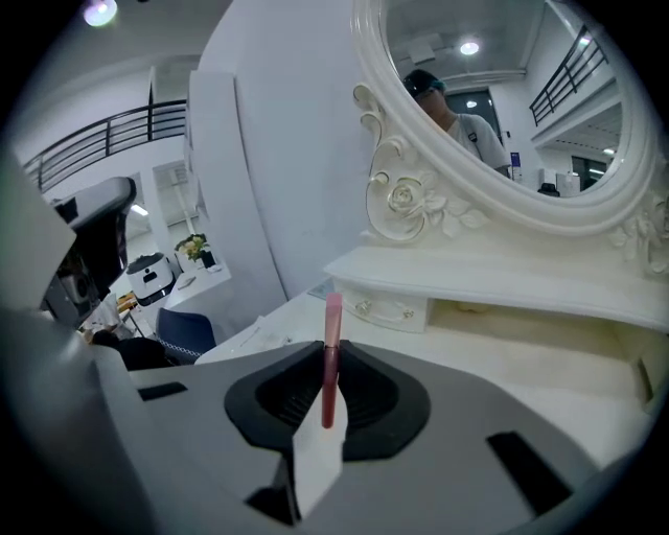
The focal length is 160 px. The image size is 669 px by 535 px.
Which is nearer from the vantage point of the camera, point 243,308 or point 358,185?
point 358,185

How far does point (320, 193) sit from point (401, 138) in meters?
0.275

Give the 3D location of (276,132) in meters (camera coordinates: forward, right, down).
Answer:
(0.445, -0.212, -0.466)

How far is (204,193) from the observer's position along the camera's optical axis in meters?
0.554

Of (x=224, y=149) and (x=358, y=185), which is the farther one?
(x=224, y=149)

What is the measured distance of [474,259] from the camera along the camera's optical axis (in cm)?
20.3

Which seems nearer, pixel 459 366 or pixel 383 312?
pixel 459 366

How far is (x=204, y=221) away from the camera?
1028mm

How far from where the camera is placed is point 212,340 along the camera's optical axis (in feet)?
1.713

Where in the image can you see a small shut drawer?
[389,308]

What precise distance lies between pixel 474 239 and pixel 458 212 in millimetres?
52

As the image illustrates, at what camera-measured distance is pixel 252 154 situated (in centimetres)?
60.5

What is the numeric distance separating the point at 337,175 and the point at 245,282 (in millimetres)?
693

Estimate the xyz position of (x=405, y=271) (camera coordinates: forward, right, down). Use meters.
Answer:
(0.220, 0.100, 0.011)

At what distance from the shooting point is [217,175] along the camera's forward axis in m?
0.577

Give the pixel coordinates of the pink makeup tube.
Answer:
[330, 344]

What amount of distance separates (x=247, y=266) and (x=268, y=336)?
0.600m

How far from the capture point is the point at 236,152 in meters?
0.608

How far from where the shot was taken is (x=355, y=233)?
409mm
